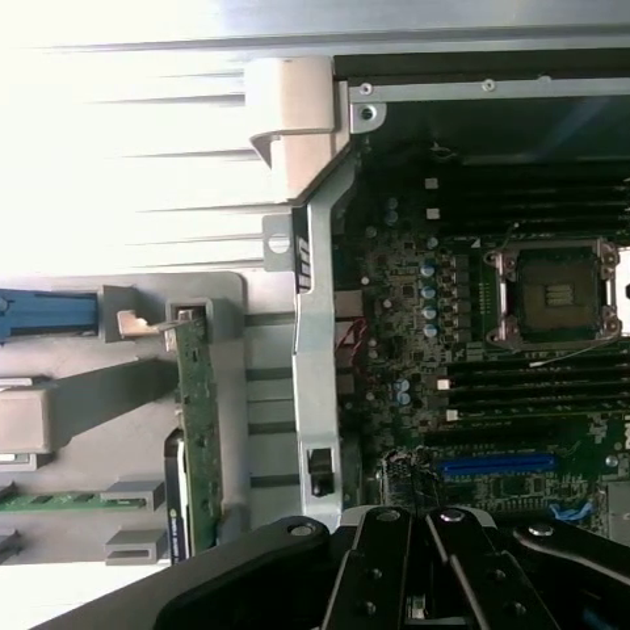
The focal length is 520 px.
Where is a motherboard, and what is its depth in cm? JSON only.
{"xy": [549, 368], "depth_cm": 36.0}
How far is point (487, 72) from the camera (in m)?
0.208
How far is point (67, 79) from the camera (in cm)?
36.4
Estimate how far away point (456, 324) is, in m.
0.357
